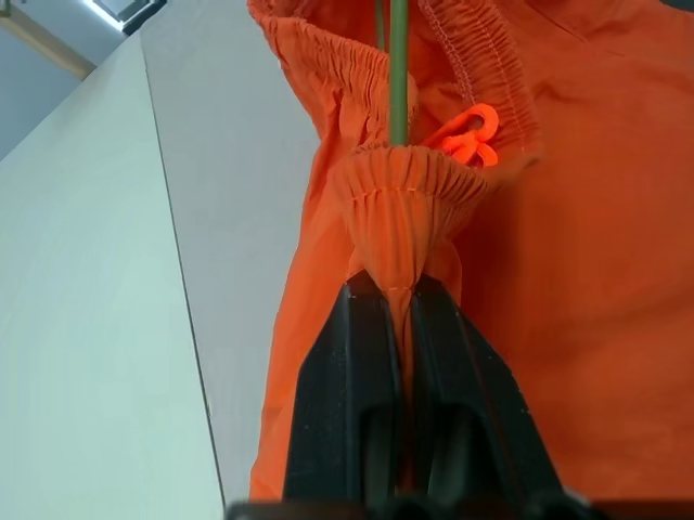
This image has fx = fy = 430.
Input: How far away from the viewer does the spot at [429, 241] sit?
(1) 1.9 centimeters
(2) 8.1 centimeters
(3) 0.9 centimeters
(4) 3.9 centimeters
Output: (2) 8.1 centimeters
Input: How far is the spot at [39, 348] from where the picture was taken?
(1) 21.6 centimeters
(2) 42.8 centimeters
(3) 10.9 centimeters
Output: (2) 42.8 centimeters
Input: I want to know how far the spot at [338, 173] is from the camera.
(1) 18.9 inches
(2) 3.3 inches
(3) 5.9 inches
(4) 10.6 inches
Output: (2) 3.3 inches
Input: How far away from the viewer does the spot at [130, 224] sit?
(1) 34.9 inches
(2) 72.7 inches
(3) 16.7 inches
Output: (3) 16.7 inches
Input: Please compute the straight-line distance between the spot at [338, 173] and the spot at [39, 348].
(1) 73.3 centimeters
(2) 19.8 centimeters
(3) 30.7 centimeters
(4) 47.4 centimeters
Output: (4) 47.4 centimeters
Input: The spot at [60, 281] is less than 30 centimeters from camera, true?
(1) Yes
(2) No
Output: (2) No
